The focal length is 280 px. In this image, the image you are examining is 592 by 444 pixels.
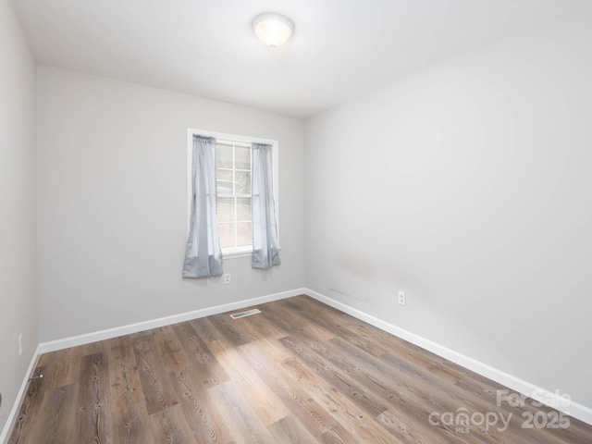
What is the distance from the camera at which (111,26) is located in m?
1.99

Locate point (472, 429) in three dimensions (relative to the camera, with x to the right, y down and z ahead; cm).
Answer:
(105, 124, 170)

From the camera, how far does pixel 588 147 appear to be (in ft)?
5.71

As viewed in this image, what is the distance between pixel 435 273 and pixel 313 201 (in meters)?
1.92

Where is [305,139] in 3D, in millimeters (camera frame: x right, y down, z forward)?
(140, -1196, 4102)

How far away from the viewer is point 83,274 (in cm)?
269

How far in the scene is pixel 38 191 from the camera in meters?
2.49

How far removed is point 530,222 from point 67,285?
3842mm

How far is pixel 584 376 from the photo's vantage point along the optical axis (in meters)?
1.77

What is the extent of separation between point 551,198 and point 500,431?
4.89 ft

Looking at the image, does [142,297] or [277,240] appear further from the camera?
[277,240]

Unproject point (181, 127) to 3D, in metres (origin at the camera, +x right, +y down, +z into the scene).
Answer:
(-1.27, -1.05, 3.15)

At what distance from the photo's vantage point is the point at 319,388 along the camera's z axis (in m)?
2.08

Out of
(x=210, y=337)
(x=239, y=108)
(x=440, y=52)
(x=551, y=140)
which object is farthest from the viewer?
(x=239, y=108)

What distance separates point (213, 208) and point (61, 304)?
166cm

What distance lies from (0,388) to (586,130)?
12.1ft

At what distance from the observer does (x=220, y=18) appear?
6.26 ft

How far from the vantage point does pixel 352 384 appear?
213cm

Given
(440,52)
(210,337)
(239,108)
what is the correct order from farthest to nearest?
(239,108) → (210,337) → (440,52)

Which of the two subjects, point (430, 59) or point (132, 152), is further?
point (132, 152)

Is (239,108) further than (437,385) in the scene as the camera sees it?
Yes

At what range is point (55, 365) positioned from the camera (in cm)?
235

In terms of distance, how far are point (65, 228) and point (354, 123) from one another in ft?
10.3
